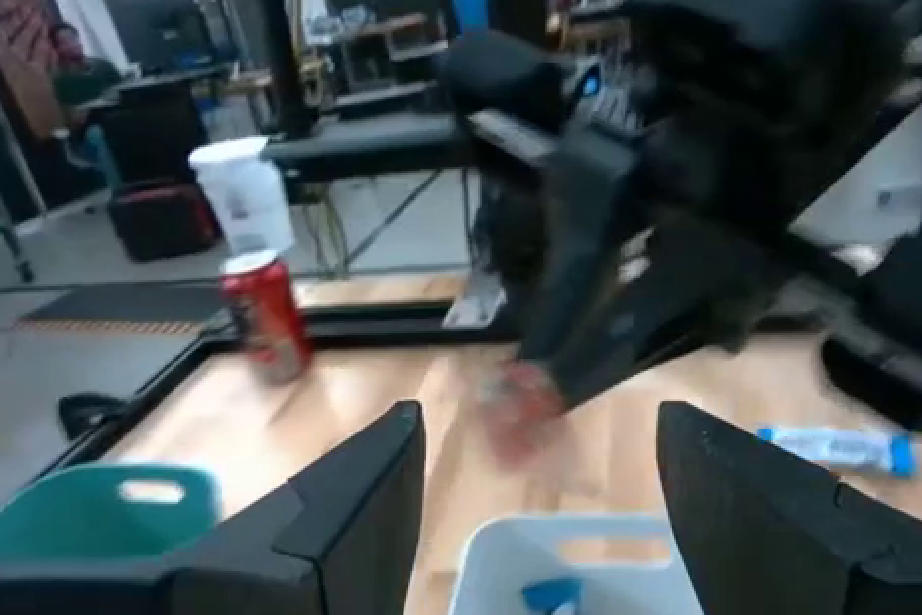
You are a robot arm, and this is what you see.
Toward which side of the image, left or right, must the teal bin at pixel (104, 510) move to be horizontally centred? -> right
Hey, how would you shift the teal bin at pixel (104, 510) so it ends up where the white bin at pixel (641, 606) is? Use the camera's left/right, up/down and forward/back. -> right by 33.1 cm, down by 1.6 cm, back by 10.2 cm
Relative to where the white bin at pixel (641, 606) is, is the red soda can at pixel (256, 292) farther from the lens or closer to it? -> farther
